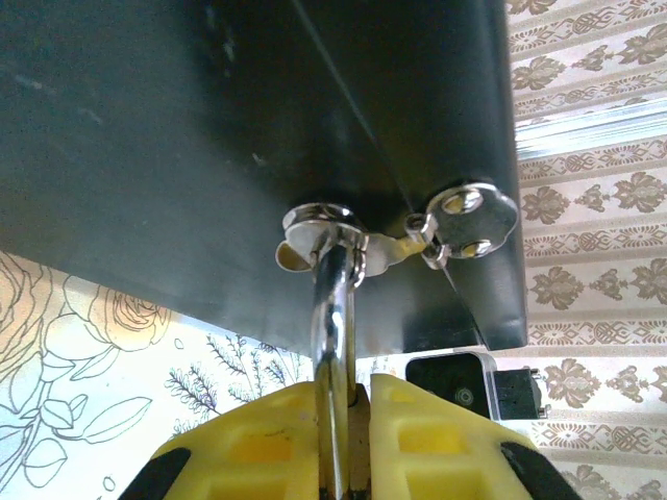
Work out how far point 356,198 is from the camera's viewpoint. Reply in plain English.
Answer:
75 millimeters from the camera.
Work out how far the box at 208,125 is from the camera's viewpoint. Reply in plain English.
Answer:
I'd estimate 60 millimeters.
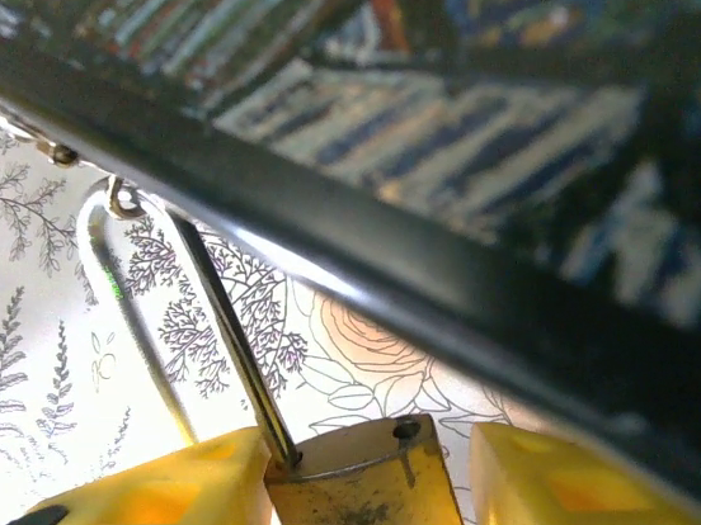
Work out how far point 534,444 is from the camera's viewpoint. Reply in plain English.
Answer:
78 millimeters from the camera.
Work out how far the brass padlock at 363,502 is from the camera's viewpoint. Reply in plain English.
Answer:
I'd estimate 78 millimeters.
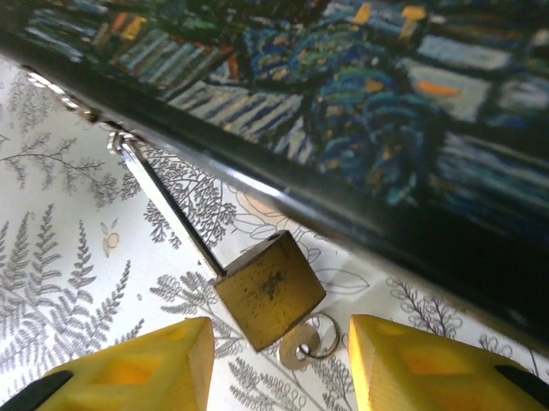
Work out how far point 286,298 is from the camera's viewpoint. Reply in plain English.
Answer:
97 millimeters from the camera.
Work out how far the brass padlock at 270,298 is from the camera's viewpoint. Reply in plain English.
Answer:
I'd estimate 96 millimeters.
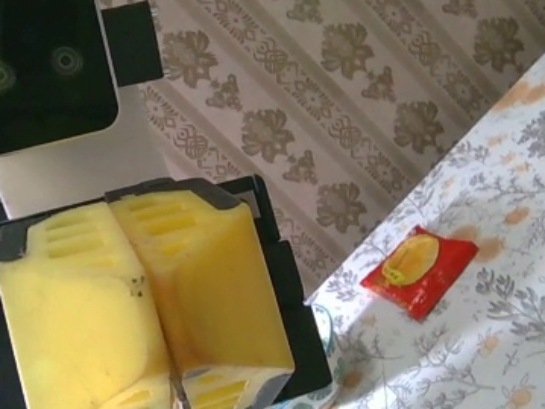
Work out how far point 390,22 is from the camera's viewpoint. Reply in plain English.
Answer:
758 millimeters from the camera.
Work out how far point 63,251 is from the camera's viewpoint. Reply in plain English.
Answer:
I'd estimate 106 millimeters.
